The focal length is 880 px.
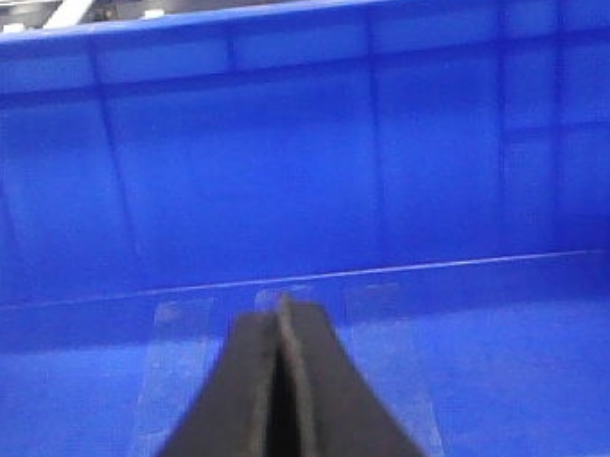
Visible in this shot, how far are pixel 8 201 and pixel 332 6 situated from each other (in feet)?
0.649

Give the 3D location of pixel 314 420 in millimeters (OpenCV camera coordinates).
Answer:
(1, 18, 88)

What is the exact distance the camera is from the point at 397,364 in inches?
16.71

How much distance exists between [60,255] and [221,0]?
0.607 m

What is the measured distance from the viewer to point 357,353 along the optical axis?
43.3 centimetres

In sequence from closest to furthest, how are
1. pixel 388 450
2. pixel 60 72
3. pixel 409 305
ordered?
pixel 388 450 < pixel 60 72 < pixel 409 305

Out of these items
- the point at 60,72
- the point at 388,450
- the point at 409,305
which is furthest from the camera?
the point at 409,305

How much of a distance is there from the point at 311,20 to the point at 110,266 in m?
0.174

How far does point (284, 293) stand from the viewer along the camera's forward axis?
1.552ft

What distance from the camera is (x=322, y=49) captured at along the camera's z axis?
421mm

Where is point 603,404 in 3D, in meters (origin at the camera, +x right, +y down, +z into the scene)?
(0.127, 0.074, 0.392)

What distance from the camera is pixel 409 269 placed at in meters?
0.482

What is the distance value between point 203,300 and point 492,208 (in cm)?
16.1

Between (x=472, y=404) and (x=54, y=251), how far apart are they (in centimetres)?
22.9

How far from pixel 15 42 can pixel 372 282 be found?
0.725 feet

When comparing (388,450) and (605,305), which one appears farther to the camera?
(605,305)

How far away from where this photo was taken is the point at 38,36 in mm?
418

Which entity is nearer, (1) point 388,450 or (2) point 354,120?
(1) point 388,450

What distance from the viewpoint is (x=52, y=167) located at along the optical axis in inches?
17.66

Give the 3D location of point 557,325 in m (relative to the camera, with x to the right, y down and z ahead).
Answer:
(0.121, 0.046, 0.436)

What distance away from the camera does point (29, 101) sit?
431 mm

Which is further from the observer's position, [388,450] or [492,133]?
[492,133]

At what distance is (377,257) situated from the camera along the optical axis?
0.480 m
